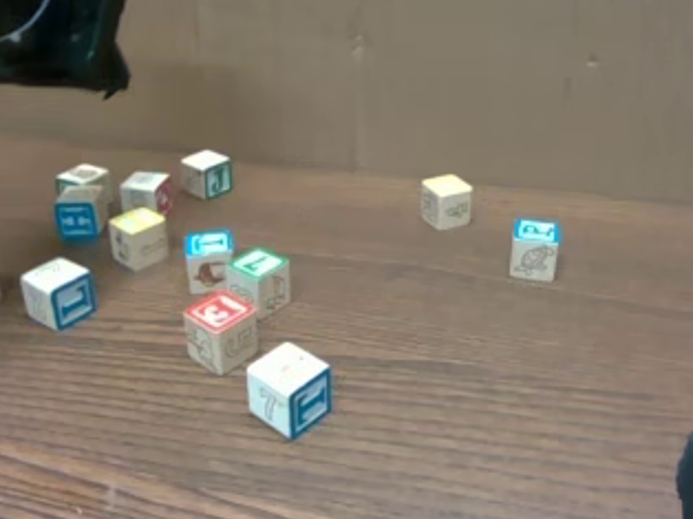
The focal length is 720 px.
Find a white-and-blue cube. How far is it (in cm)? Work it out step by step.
Location: (60, 288)
Opposite edges: (27, 310), (90, 278)
Size in the image = √((90 - 27)² + (310 - 278)²) = 71 px
Real size ≈ 4.3 cm
Distance from the camera = focal length · real size / size in the image = 720 · 4.3 / 71 = 43.6 cm
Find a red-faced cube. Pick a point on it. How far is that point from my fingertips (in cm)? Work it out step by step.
Where the fingertips would meet: at (338, 452), depth ≈ 9.5 cm
Red-faced cube: at (221, 316), depth ≈ 39.8 cm
Ahead = object depth - fingertip depth = 39.8 - 9.5 = 30.3 cm
Right of the fingertips ≈ -6.6 cm
Down from the fingertips ≈ 3.6 cm
Distance = √(ahead² + right² + down²) = √(30.3² + (-6.6)² + 3.6²) = 31.2 cm
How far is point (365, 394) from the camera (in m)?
0.382
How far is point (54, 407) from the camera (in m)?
0.376
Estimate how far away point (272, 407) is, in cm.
35.1
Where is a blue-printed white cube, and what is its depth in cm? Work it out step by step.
Location: (290, 376)
Opposite edges: (254, 363), (326, 415)
Size in the image = √((326 - 254)² + (415 - 363)²) = 89 px
Real size ≈ 4.4 cm
Distance from the camera = focal length · real size / size in the image = 720 · 4.4 / 89 = 35.6 cm
